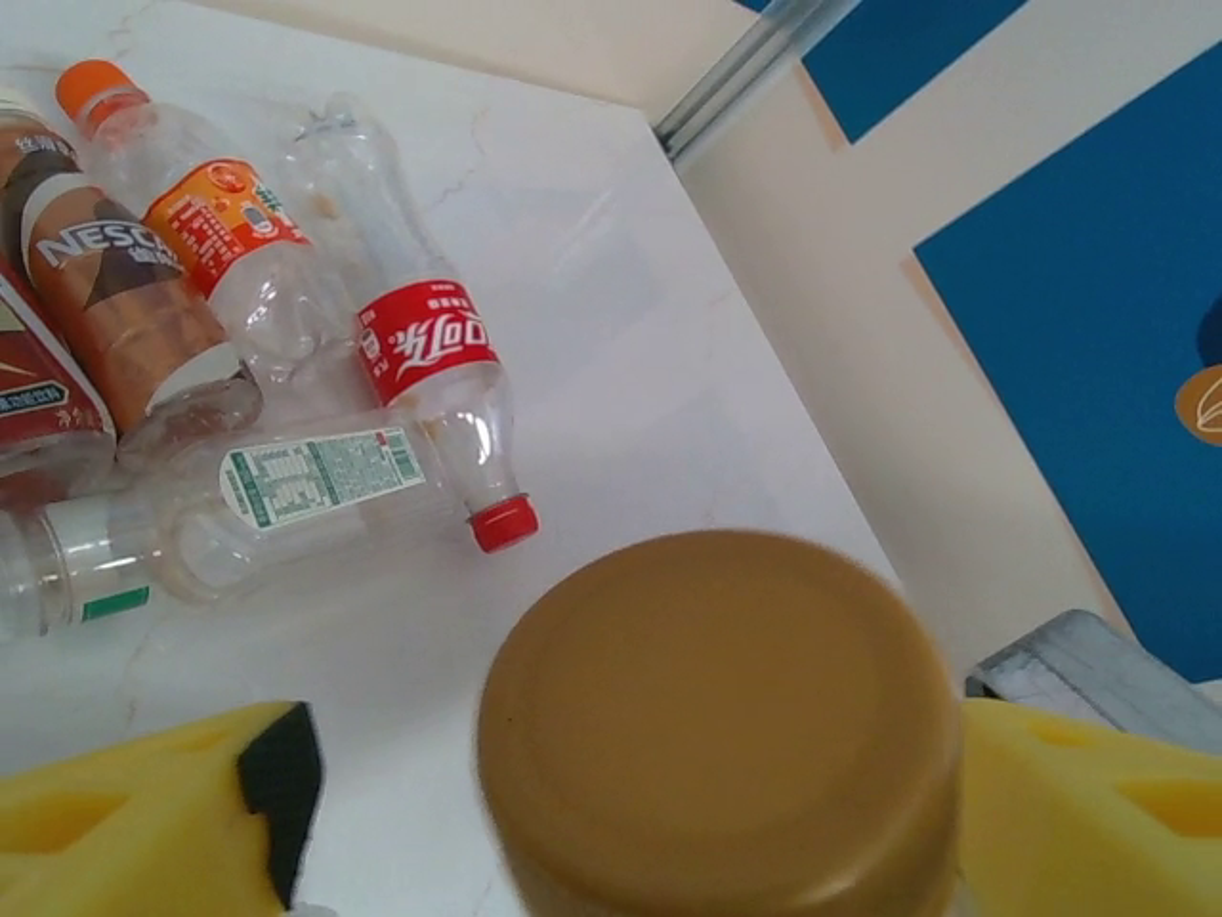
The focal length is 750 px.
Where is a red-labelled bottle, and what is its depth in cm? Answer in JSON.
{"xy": [430, 352], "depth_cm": 33.8}
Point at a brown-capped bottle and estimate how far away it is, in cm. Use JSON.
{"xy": [724, 717], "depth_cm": 7.1}
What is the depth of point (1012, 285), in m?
0.613
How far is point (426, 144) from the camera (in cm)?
48.7
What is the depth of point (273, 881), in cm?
8.5
